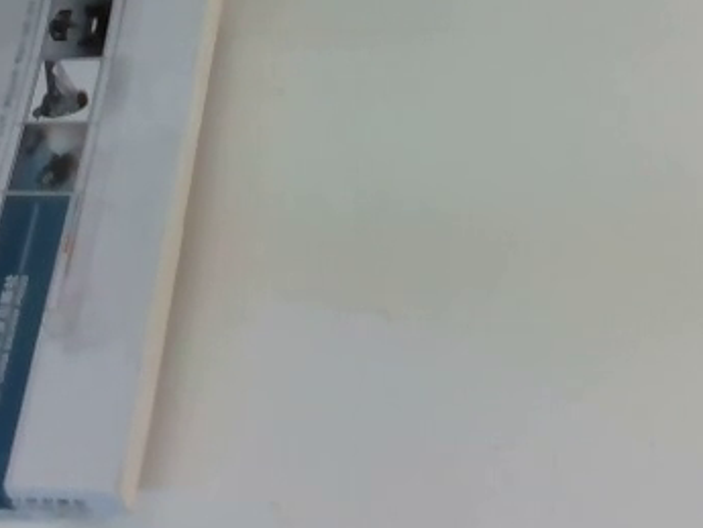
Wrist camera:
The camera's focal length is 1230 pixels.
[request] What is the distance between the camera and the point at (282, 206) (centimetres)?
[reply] 39.9
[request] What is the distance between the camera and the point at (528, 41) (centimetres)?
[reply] 41.9
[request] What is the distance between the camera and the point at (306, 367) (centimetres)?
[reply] 37.2
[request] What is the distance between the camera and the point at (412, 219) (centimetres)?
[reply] 39.2
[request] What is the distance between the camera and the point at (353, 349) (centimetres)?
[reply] 37.3
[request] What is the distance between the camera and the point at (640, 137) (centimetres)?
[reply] 39.6
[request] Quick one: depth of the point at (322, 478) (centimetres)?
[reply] 35.6
